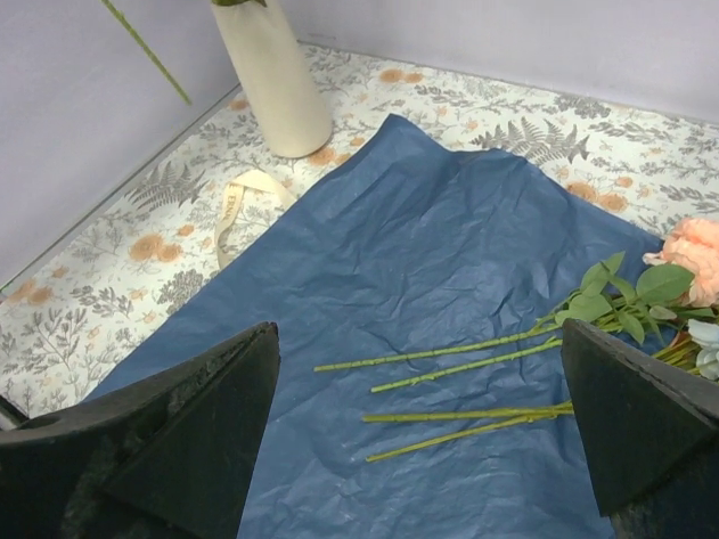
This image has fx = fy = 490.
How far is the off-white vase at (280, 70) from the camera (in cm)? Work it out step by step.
Real size ≈ 8.4 cm
Edges: (243, 87), (304, 60)
Size in pixels = √((304 − 243)² + (87 − 60)²) = 67 px
Distance from the camera = focal length × real size ÷ size in pixels = 490 × 8.4 ÷ 67 = 61.4 cm
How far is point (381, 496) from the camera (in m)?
0.422
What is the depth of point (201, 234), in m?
0.647
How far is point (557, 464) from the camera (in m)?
0.415
